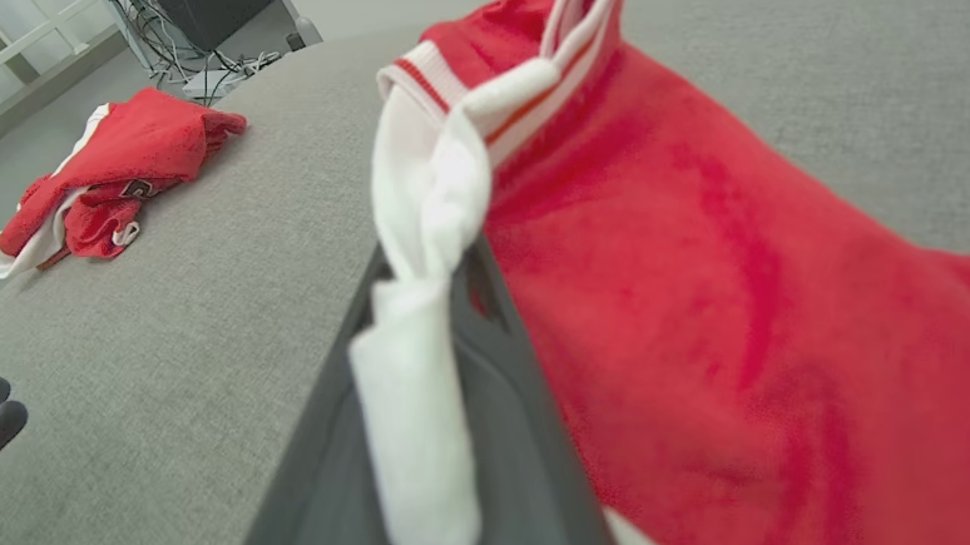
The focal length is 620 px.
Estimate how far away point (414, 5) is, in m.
0.889
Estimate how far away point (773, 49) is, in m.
0.284
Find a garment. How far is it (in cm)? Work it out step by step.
Pixel: (149, 139)
Endpoints: (17, 272), (187, 102)
Size in pixels = √((187 − 17)² + (272 − 102)²) = 240 px
True size ≈ 15.7 cm
Distance from the camera = focal length × true size ÷ size in pixels = 620 × 15.7 ÷ 240 = 40.6 cm
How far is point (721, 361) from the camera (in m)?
0.145
